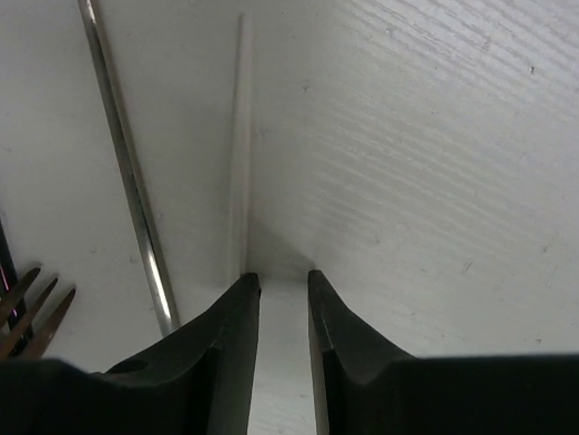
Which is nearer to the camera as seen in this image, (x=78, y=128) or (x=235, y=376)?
(x=235, y=376)

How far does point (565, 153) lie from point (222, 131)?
0.341 ft

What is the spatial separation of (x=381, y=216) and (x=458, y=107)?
0.040 metres

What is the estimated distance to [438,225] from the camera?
0.464ft

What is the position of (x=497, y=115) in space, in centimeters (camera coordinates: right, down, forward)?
(6.1, -3.0, 12.7)

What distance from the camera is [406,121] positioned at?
128 millimetres

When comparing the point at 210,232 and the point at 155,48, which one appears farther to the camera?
the point at 210,232

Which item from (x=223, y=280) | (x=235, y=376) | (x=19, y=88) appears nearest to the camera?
(x=235, y=376)

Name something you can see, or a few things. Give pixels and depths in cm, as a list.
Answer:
- brown fork (0, 315): 15.4 cm
- metal chopstick (124, 154): 13.4 cm
- white chopstick (239, 143): 13.2 cm

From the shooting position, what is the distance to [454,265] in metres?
0.147

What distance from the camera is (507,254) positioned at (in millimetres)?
145

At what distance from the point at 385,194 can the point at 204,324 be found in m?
0.071

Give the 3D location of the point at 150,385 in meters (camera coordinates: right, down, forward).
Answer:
(-0.016, 0.020, 0.051)

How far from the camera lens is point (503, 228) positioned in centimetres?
14.1

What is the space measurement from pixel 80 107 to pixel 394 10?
0.304 feet

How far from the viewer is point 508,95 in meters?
0.125

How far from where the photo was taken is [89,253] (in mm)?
148

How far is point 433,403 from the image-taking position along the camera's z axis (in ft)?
0.102
